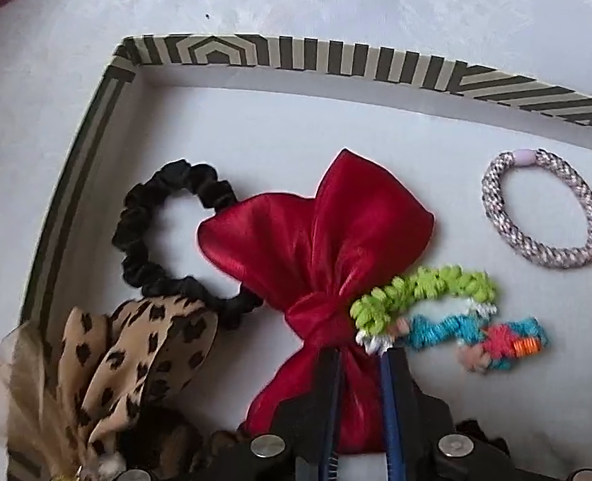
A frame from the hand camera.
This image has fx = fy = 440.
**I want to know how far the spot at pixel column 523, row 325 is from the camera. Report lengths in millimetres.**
146 millimeters

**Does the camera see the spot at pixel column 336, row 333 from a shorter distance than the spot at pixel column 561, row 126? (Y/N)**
Y

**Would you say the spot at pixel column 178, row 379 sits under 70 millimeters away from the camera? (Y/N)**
N

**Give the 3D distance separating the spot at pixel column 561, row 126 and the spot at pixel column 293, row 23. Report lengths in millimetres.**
136 millimeters

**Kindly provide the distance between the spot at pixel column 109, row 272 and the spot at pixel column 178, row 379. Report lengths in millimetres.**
61 millimeters

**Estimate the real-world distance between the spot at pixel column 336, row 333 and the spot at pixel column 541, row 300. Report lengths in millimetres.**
90 millimeters

